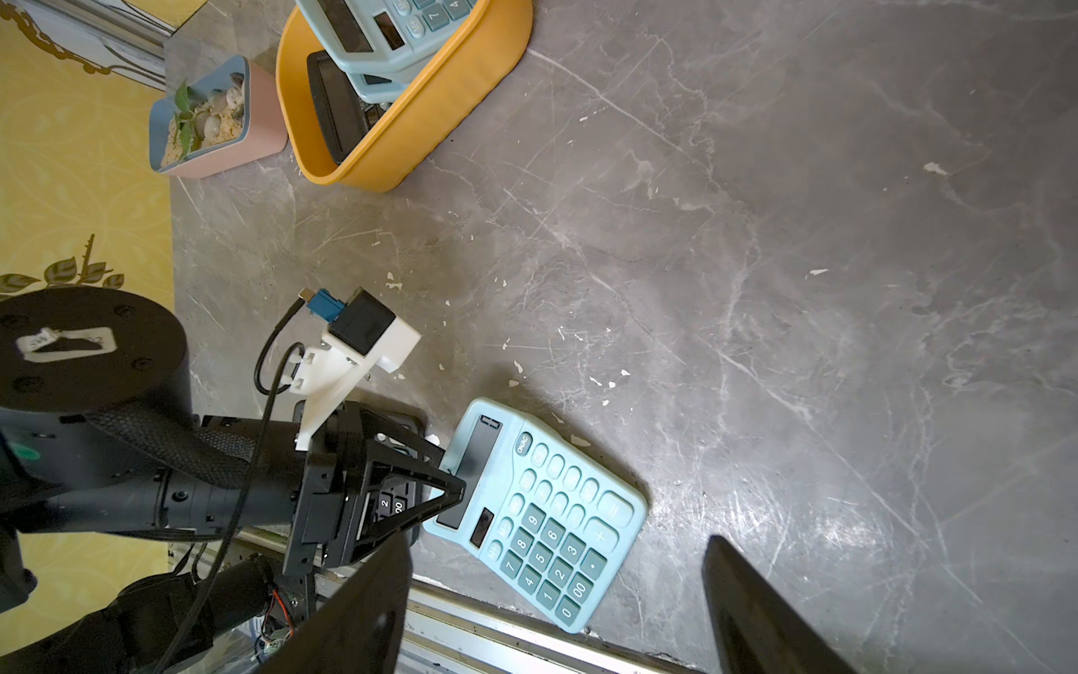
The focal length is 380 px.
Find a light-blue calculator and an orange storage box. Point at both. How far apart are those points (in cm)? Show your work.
Light-blue calculator: at (548, 515), depth: about 28.4 cm
Orange storage box: at (484, 48), depth: about 27.7 cm
Difference across the image: about 32.6 cm
Depth difference = 28.4 - 27.7 = 0.7 cm
Distance = sqrt(difference across the image^2 + depth difference^2) = sqrt(32.6^2 + 0.7^2) = 32.6 cm
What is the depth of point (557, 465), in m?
0.28
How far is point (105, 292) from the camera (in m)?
0.17
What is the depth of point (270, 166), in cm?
49.4
